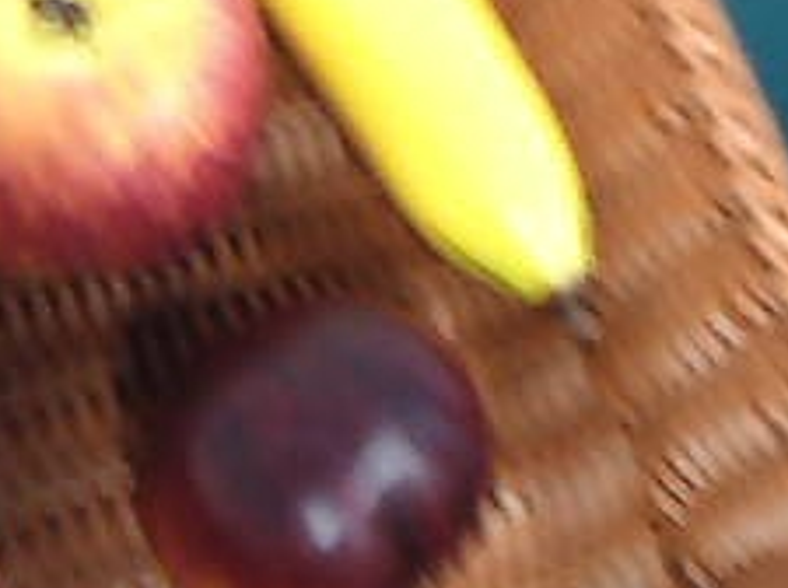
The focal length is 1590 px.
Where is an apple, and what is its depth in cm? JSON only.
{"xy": [68, 64], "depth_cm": 25.9}
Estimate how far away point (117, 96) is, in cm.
26.2
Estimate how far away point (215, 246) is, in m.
0.323
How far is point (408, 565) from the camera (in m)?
0.262
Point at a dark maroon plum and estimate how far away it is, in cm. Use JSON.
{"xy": [323, 467], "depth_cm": 25.3}
